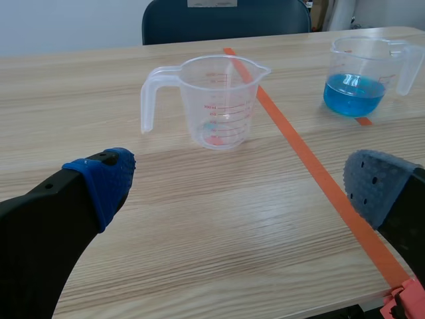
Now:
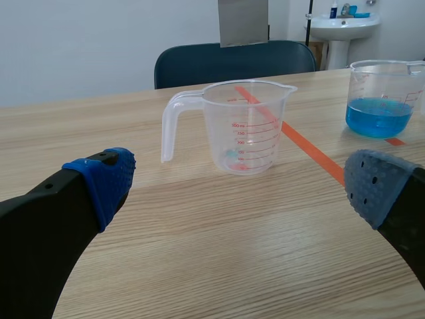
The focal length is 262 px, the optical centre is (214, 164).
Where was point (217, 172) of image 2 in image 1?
[193, 145]
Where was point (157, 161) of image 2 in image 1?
[138, 131]
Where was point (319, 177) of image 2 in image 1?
[285, 154]
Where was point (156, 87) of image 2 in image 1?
[144, 42]
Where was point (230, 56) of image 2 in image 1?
[222, 11]
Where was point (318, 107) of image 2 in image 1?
[302, 77]
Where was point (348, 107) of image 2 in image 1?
[326, 84]
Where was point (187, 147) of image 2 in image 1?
[168, 117]
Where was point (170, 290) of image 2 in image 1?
[141, 252]
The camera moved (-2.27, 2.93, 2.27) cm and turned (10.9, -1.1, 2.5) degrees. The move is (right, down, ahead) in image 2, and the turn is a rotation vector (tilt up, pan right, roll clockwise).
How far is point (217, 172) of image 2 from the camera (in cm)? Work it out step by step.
Match in image 1: (193, 145)
Lens distortion: small
With the camera's turn undone = (193, 145) rotated by (-10.9, 1.1, -2.5) degrees = (198, 196)
Disparity in y = 196 - 172 = 24 px
Pixels from centre = 196 - 164 = 32 px
Depth = (focal length · move down - pixels from centre · move ahead) / disparity = (262 · 2.93 - 32 · 2.27) / 24 = (767.66 - 72.64) / 24 = 695.02 / 24 = 29.0 cm
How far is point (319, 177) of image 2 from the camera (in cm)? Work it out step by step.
Match in image 1: (285, 154)
Lens distortion: small
With the camera's turn undone = (285, 154) rotated by (-10.9, 1.1, -2.5) degrees = (292, 201)
Disparity in x = 292 - 319 = -27 px
Pixels from centre = 292 - 214 = 78 px
Depth = (focal length · move right - pixels from centre · move ahead) / disparity = (262 · (-2.27) - 78 · 2.27) / (-27) = (-594.74 - 177.06) / (-27) = -771.8 / (-27) = 28.6 cm
